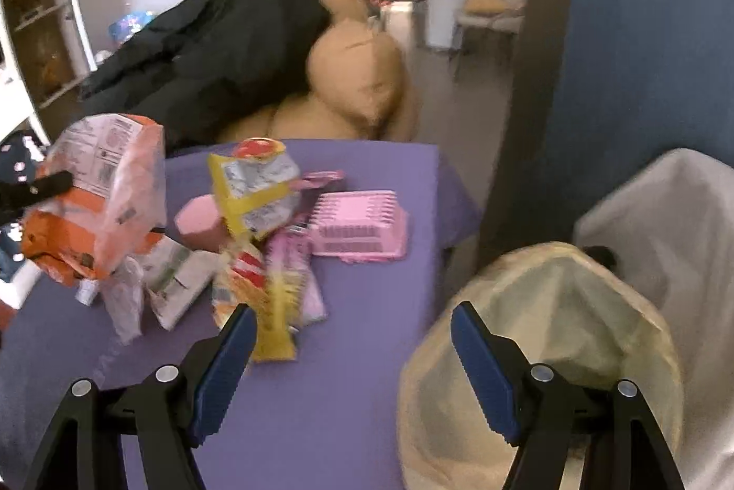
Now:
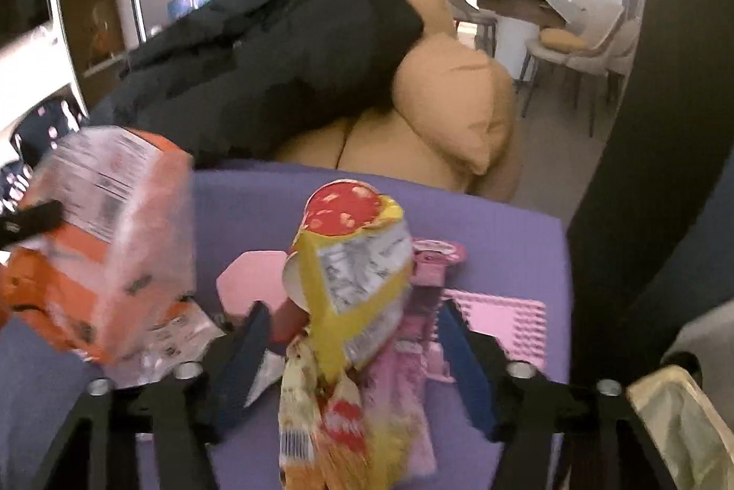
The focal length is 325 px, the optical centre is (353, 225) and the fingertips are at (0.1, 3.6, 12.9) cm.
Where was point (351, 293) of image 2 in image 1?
[244, 187]
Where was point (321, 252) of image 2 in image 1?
[223, 165]
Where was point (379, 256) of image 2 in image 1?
[269, 174]
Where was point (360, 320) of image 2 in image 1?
[251, 203]
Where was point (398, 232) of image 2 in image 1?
[284, 160]
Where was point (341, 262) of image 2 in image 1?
[236, 170]
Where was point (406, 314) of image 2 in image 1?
[296, 214]
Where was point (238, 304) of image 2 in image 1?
[190, 228]
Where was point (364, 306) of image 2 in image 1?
[253, 195]
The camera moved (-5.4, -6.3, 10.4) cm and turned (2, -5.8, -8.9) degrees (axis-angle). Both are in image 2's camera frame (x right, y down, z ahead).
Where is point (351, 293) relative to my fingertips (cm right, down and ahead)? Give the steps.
In image 1: (244, 187)
Lens distortion: small
Without the rotation = (244, 187) rotated by (-2, 5.8, 8.9) degrees = (286, 186)
Parallax in y = 186 - 293 = -107 px
Pixels from centre = 186 - 225 = -39 px
Depth = (focal length * move down - pixels from centre * move ahead) / parallax = (325 * (-6.3) - (-39) * 10.4) / (-107) = (-2047.5 - (-405.6)) / (-107) = -1641.9 / (-107) = 15.3 cm
Right of the camera = (x - centre x) * depth / focal length = (351 - 353) * 15.3 / 325 = -0.1 cm
Down from the camera = (y - centre y) * depth / focal length = (293 - 225) * 15.3 / 325 = 3.2 cm
Offset = (right, down, depth) - fingertips = (-0.1, 3.2, 15.3) - (0.1, 3.6, 12.9) = (-0.2, -0.4, 2.4) cm
Between the fingers? no
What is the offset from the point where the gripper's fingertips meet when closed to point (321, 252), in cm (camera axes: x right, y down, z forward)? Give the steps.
In image 1: (223, 165)
Lens distortion: too large to triangulate
Estimated depth ≈ 14.1 cm
Right of the camera = (x - centre x) * depth / focal length = (321 - 353) * 14.1 / 325 = -1.4 cm
Down from the camera = (y - centre y) * depth / focal length = (252 - 225) * 14.1 / 325 = 1.2 cm
Offset = (right, down, depth) - fingertips = (-1.4, 1.2, 14.1) - (0.1, 3.6, 12.9) = (-1.5, -2.4, 1.2) cm
Between the fingers? no
